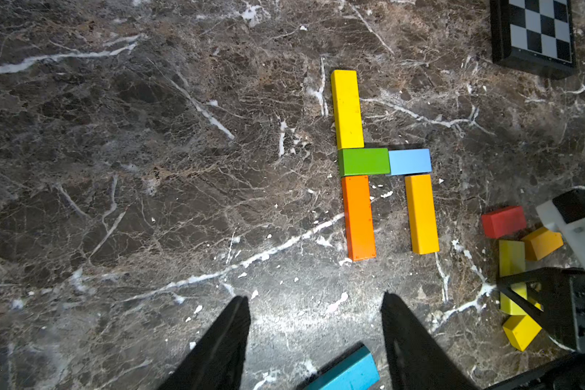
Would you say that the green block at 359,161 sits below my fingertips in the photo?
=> No.
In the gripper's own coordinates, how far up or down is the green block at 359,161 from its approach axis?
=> Move 34 mm down.
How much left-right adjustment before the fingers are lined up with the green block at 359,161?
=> It's 56 mm right.
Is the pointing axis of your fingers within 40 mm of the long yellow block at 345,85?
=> no
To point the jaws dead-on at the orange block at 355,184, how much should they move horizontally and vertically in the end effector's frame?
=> Go 50 mm right and 54 mm down.
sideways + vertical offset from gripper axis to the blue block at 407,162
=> The gripper should go 119 mm right and 43 mm down.
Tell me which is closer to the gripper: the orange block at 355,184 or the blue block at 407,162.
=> Closest is the orange block.
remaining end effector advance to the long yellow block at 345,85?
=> Looks like 241 mm.
